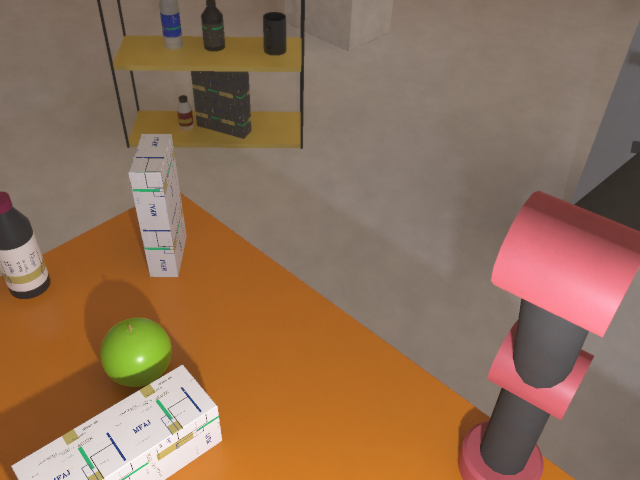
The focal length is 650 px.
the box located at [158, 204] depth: 0.82 metres
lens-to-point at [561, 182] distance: 2.14 metres
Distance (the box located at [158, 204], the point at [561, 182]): 1.67 metres
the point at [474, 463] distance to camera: 0.68 metres
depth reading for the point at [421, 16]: 3.09 metres
